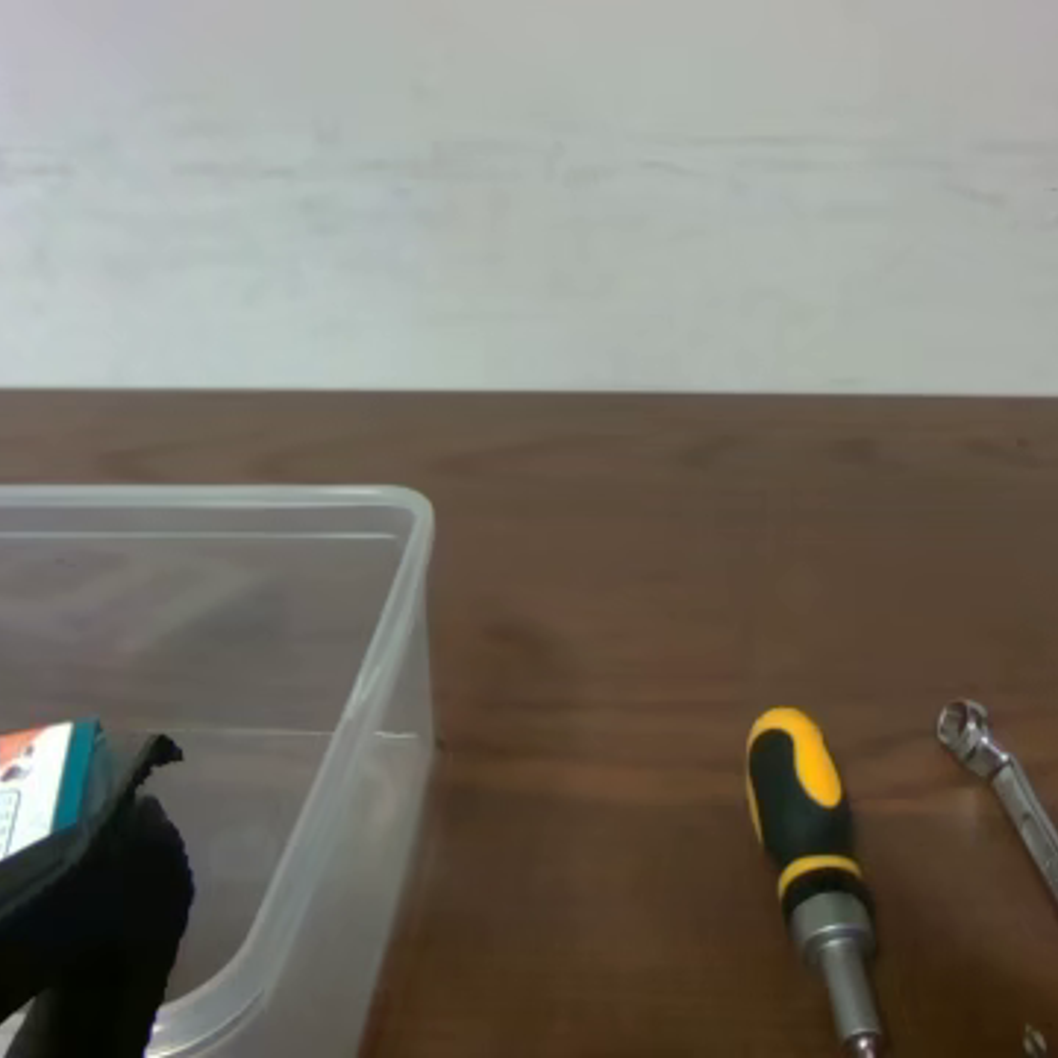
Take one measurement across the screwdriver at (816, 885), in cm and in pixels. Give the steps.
True size: about 2.3 cm
Endpoints: (781, 897), (859, 871)
Size in pixels = sqrt((859 - 781)^2 + (897 - 871)^2) = 82 px
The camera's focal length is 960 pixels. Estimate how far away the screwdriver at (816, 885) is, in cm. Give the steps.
Depth = focal length * true size / size in pixels = 960 * 2.3 / 82 = 26.9 cm
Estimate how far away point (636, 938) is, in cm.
27.7
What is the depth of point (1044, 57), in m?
0.507
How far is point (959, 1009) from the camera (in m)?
0.257
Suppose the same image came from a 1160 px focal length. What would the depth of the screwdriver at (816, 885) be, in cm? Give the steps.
Depth = focal length * true size / size in pixels = 1160 * 2.3 / 82 = 32.5 cm
